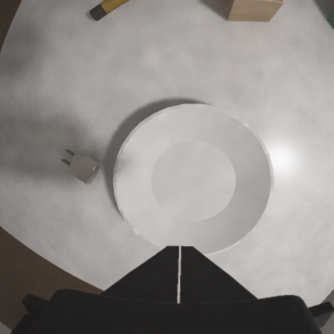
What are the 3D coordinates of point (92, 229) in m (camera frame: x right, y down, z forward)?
(-0.096, 0.081, 0.242)

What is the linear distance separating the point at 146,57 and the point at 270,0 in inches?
5.18

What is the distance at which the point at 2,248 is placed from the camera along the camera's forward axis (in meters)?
1.387

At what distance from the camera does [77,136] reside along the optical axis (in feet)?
0.704

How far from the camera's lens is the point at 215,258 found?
0.229 metres

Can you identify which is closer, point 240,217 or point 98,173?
point 240,217

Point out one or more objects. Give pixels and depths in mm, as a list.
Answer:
- charger [82,166]: 201 mm
- plate [193,178]: 204 mm

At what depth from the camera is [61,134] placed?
0.217 metres

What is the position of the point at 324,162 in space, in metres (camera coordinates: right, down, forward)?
(0.180, -0.006, 0.184)

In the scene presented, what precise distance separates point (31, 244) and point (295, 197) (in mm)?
394

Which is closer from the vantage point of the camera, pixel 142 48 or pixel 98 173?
pixel 142 48

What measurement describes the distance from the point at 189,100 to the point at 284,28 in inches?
5.39

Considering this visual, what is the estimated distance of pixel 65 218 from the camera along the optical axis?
0.245 m

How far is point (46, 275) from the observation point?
134.7cm

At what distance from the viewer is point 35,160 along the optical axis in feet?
0.757

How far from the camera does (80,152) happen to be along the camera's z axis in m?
0.207

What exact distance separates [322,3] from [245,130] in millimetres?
207
